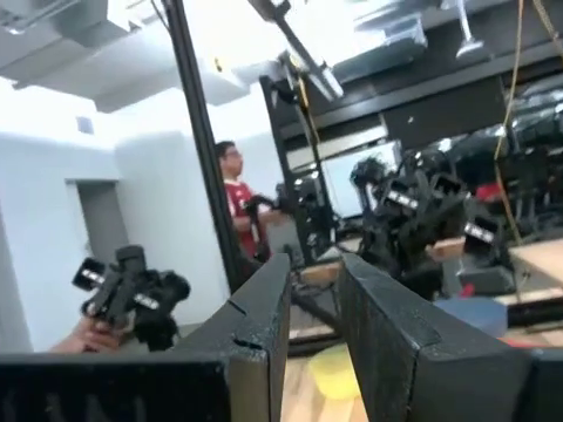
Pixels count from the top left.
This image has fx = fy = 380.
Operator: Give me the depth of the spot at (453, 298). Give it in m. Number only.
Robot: 0.70
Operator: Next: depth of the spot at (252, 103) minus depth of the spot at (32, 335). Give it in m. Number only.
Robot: 0.66
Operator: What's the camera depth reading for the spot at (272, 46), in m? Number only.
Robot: 3.37
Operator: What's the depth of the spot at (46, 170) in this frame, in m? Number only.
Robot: 3.62
